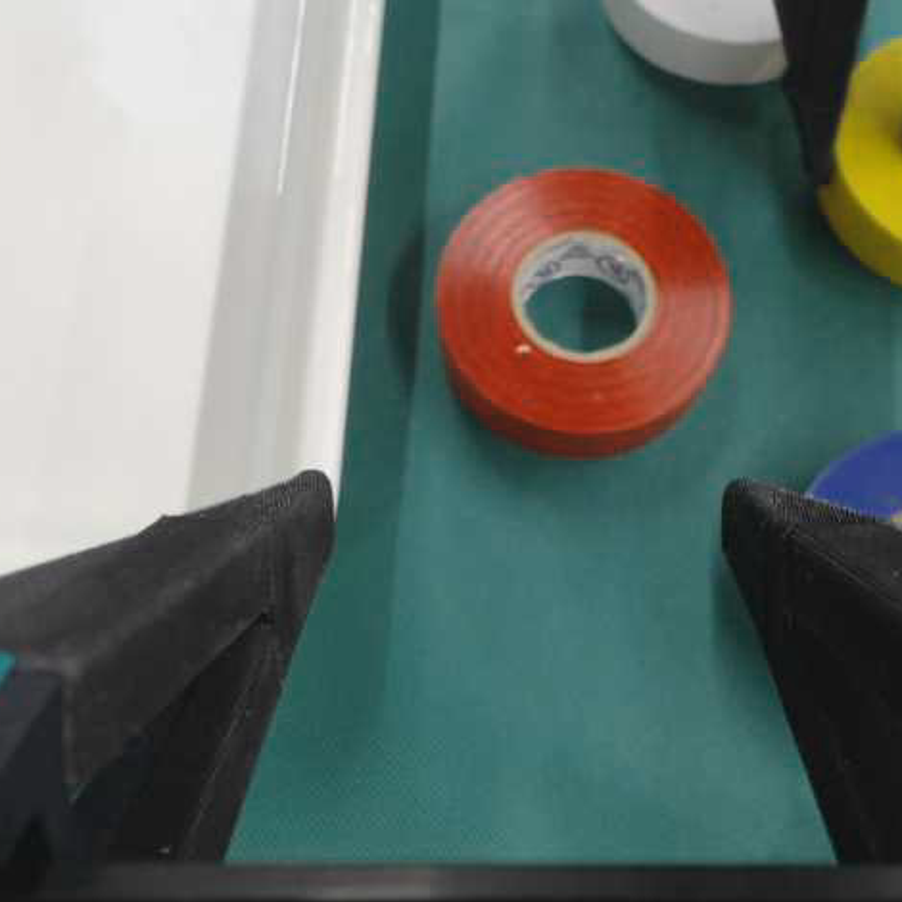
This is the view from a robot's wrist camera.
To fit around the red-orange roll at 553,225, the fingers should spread 7.3 centimetres.
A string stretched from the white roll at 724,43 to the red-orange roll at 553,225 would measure 7.6 centimetres.
